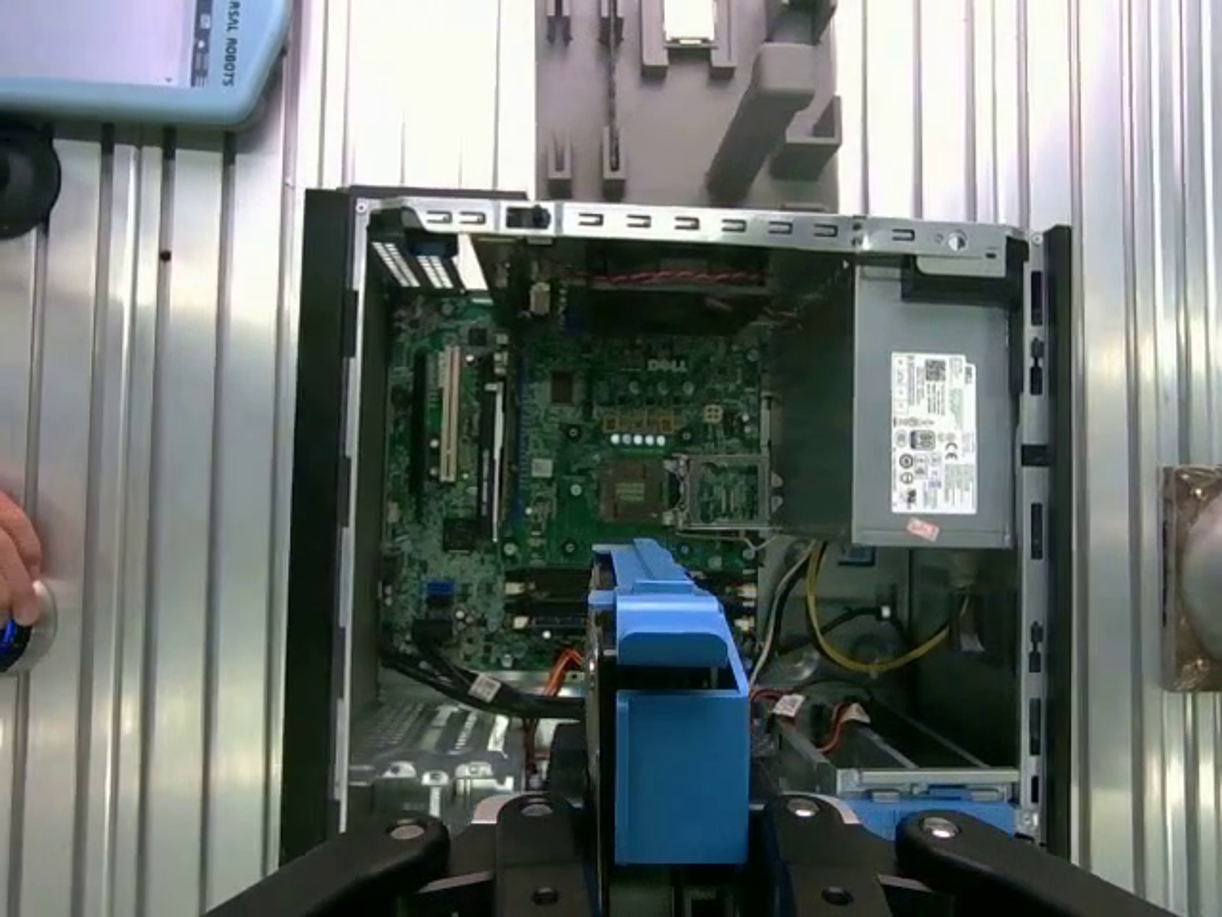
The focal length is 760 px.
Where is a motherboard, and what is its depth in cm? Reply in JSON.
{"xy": [545, 440], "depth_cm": 49.6}
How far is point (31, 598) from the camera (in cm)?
46.2
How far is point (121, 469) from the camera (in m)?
0.50
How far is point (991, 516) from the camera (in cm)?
36.5
